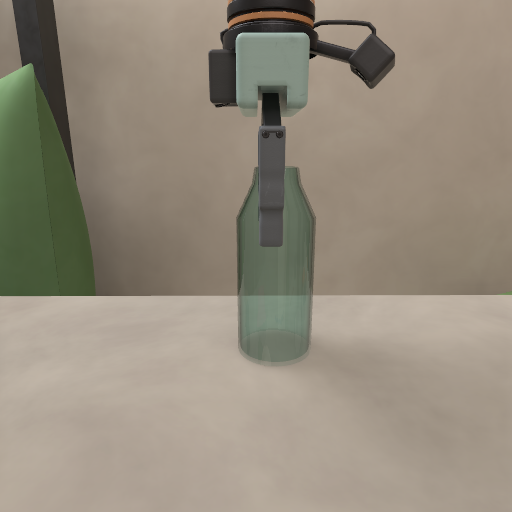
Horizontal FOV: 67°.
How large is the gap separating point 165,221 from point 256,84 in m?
1.259

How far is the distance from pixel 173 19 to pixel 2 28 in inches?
22.48

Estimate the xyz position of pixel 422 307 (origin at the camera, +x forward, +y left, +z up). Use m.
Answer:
(0.439, -0.189, -0.059)

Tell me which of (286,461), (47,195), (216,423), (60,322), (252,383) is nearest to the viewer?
(286,461)

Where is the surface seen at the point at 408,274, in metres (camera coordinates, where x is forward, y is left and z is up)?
(1.525, -0.603, -0.073)

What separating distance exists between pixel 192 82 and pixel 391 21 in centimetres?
69.5

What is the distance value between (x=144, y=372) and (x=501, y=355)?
0.307 meters

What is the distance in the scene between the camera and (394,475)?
21.5cm

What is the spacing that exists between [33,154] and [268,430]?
2.335 ft

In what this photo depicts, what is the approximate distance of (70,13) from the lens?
127.3 cm

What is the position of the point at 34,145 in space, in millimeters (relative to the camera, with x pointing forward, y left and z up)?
(725, 416, 208)

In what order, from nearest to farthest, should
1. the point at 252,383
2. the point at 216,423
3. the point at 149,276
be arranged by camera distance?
the point at 216,423, the point at 252,383, the point at 149,276

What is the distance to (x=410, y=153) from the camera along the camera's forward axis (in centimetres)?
139.8

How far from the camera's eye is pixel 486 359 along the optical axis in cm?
33.2

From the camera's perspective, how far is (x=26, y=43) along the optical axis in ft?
3.282

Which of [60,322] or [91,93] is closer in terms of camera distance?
[60,322]

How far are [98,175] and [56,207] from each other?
69.0cm

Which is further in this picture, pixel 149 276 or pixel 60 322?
pixel 149 276

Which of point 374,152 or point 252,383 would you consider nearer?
point 252,383

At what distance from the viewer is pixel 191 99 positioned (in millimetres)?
1346

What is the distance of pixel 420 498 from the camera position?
0.660 feet

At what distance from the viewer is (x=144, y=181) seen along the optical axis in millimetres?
1423

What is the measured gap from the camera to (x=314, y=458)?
0.745 ft
